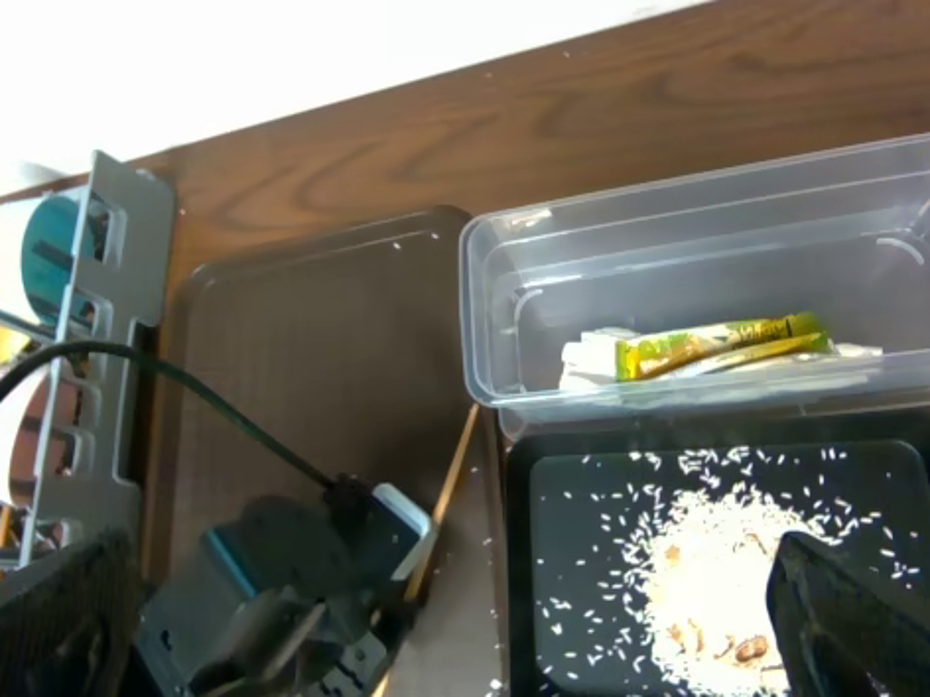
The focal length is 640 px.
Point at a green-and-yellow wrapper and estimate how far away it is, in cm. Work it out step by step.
Position in the image: (655, 355)
Endpoints: (616, 363), (819, 322)
Span in the image = √((819 - 616)² + (363 - 322)²) = 207 px
Actual span ≈ 13.0 cm
Depth = focal length · actual span / span in the image = 640 · 13.0 / 207 = 40.2 cm
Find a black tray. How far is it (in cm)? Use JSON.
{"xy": [927, 499], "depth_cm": 38.3}
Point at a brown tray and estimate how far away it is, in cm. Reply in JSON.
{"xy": [314, 323], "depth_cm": 56.2}
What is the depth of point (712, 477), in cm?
42.4
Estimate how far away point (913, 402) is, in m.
0.401
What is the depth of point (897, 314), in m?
0.423
